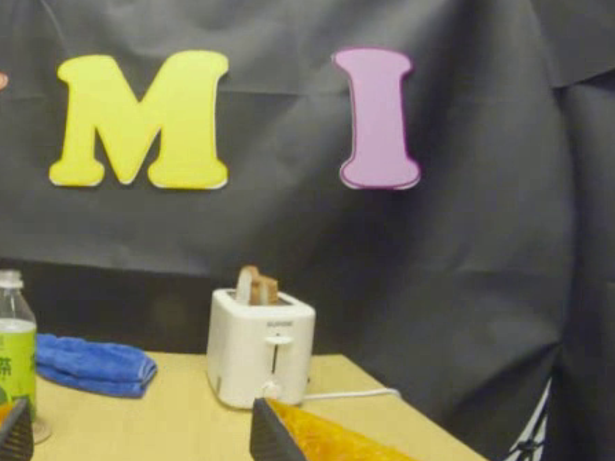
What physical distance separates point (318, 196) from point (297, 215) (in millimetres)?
54

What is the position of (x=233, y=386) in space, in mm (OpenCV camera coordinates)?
(-88, 242, 570)

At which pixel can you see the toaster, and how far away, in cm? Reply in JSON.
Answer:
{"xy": [259, 346], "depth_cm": 56.5}

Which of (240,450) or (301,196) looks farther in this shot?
(301,196)

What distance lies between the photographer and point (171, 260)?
0.783 m

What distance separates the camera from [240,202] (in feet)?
2.614

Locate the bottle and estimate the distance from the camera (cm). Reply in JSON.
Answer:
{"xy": [7, 352], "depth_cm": 36.4}

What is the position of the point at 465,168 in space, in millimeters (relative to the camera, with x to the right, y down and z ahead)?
(315, -125, 812)

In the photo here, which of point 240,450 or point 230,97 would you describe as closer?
point 240,450

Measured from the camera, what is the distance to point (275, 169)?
0.802 metres

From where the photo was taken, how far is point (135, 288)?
779mm

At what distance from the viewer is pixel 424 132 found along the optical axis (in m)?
0.811

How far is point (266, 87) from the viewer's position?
32.19 inches

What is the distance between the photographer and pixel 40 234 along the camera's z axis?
757 mm

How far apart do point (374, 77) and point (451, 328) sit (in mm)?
546

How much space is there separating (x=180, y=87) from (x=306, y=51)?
0.269 meters

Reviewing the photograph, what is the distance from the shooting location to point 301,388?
0.593 m

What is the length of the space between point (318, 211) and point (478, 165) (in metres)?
0.336
